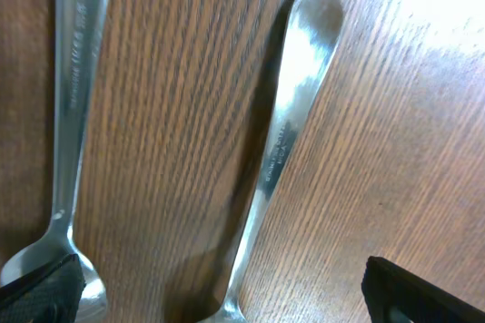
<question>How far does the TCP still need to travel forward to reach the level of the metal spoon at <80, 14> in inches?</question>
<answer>1.3 inches</answer>
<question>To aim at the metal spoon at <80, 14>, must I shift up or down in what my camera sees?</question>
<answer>Up</answer>
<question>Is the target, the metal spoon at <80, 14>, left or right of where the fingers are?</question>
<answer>Left</answer>
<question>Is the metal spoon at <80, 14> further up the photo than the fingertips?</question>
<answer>Yes</answer>
